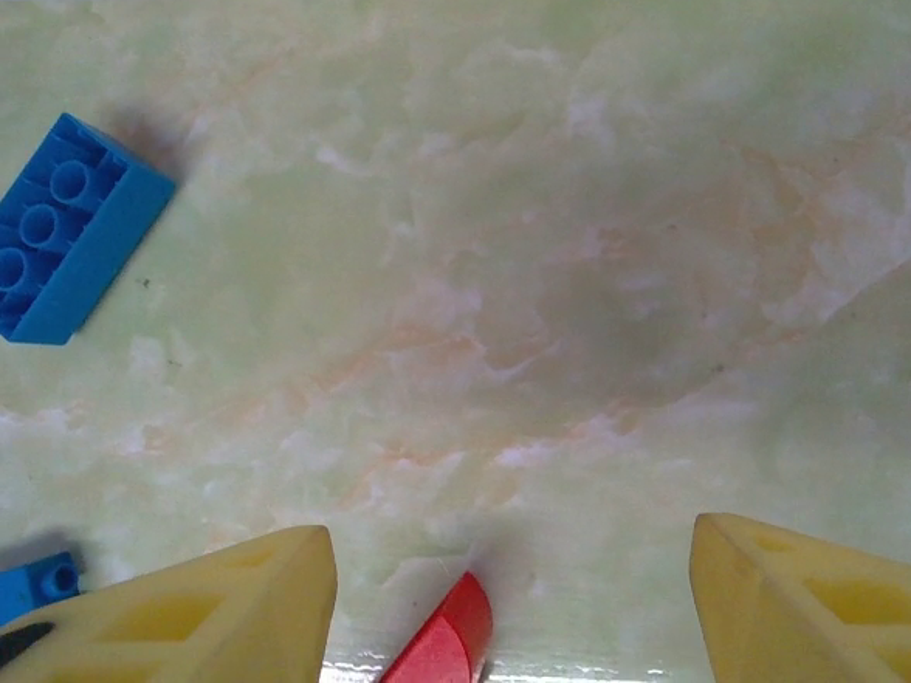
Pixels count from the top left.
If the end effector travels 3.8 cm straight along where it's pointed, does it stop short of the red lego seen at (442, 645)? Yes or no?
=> no
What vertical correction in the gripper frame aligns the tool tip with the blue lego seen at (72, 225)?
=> The gripper's vertical error to the blue lego seen at (72, 225), expressed in its own frame, is 0.020 m up.
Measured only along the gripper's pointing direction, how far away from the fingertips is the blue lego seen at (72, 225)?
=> The fingertips would come level with the blue lego seen at (72, 225) after a forward move of 0.106 m.
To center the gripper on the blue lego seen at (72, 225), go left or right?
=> In the photo, the blue lego seen at (72, 225) is found to the left of the gripper.
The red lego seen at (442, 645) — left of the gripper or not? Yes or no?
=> yes
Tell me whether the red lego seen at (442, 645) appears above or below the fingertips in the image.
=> In the image, the red lego seen at (442, 645) is below the fingertips.
